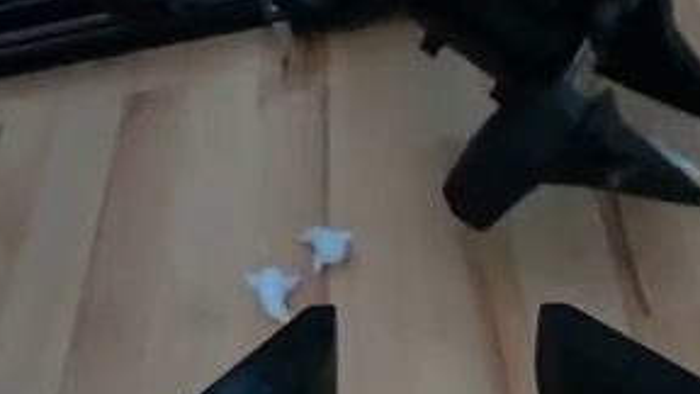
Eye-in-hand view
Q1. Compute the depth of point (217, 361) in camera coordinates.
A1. 0.382m.

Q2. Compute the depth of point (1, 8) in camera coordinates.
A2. 0.586m.

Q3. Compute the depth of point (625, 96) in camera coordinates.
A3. 0.435m.

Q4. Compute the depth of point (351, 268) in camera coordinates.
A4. 0.400m.

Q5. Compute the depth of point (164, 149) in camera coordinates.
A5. 0.485m.

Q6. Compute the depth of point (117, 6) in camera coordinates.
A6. 0.529m.

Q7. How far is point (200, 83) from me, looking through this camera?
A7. 0.518m.

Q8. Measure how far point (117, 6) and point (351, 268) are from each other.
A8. 0.260m.

